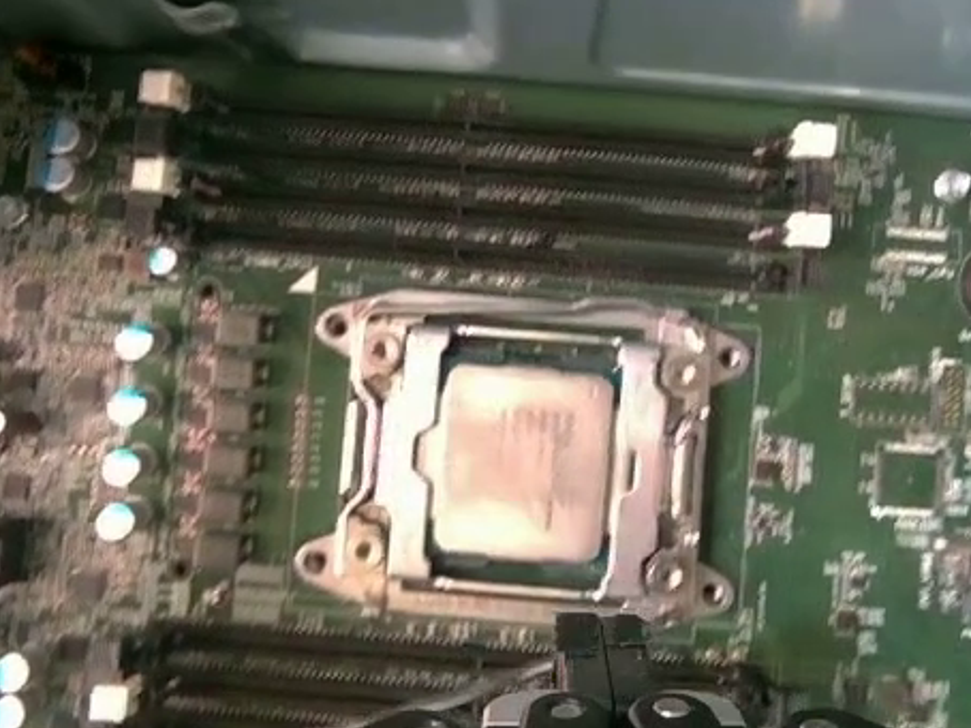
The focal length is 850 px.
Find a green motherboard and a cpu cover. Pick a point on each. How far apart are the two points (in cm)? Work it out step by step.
Green motherboard: at (916, 382), depth ≈ 20.4 cm
Cpu cover: at (664, 446), depth ≈ 19.6 cm
Gap across the image ≈ 6.4 cm
Depth gap = 20.4 - 19.6 = 0.8 cm
Distance = √(gap across the image² + depth gap²) = √(6.4² + 0.8²) = 6.4 cm
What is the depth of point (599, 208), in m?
0.20
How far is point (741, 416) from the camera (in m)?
0.20
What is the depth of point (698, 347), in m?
0.20
